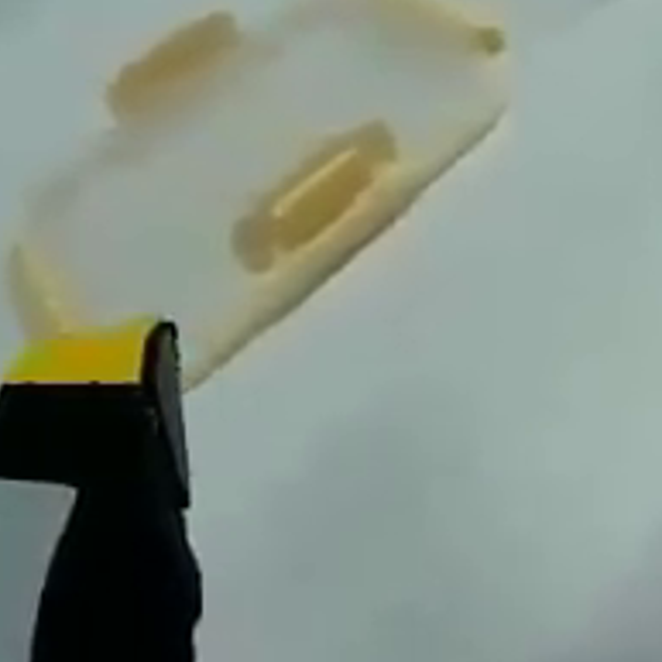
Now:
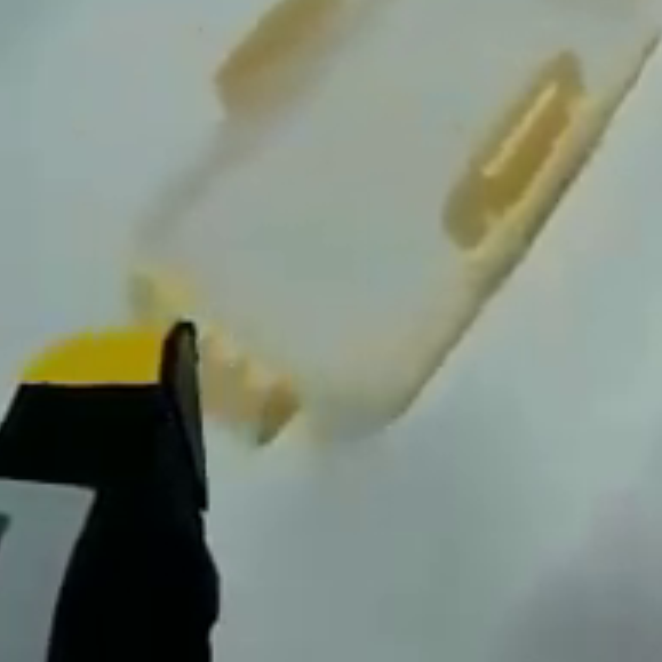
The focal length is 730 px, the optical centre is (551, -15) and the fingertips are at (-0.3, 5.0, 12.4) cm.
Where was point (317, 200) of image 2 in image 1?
[170, 211]
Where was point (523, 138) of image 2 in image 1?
[314, 189]
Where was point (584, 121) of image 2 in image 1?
[393, 184]
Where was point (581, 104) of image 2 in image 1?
[389, 169]
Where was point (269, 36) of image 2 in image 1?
[159, 62]
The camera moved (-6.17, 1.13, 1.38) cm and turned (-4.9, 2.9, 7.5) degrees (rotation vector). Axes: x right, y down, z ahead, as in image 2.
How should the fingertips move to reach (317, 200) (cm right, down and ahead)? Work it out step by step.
In image 1: (170, 211)
Lens distortion: too large to triangulate
Depth ≈ 20.9 cm
Right of the camera ≈ -7.2 cm
Down from the camera ≈ 6.6 cm
Offset = (right, down, depth) - fingertips = (-7.2, 6.6, 20.9) - (-0.3, 5.0, 12.4) = (-6.9, 1.6, 8.5) cm
Between the fingers? no
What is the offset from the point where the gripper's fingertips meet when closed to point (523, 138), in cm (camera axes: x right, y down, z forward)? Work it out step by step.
In image 1: (314, 189)
Lens distortion: significant, but it mostly cancels in the depth
With the camera's turn undone = (314, 189) rotated by (4.9, -2.9, -7.5) degrees = (303, 157)
Shift in x = 303 - 523 = -220 px
Pixels from centre = 303 - 551 = -248 px
Depth = (focal length × move right - pixels from centre × move ahead) / shift = (730 × (-6.17) - (-248) × 1.38) / (-220) = (-4504.1 - (-342.24)) / (-220) = -4161.86 / (-220) = 18.9 cm
Right of the camera = (x - centre x) × depth / focal length = (523 - 551) × 18.9 / 730 = -0.7 cm
Down from the camera = (y - centre y) × depth / focal length = (138 - (-15)) × 18.9 / 730 = 4.0 cm
Offset = (right, down, depth) - fingertips = (-0.7, 4.0, 18.9) - (-0.3, 5.0, 12.4) = (-0.4, -1.0, 6.5) cm
Between the fingers? no
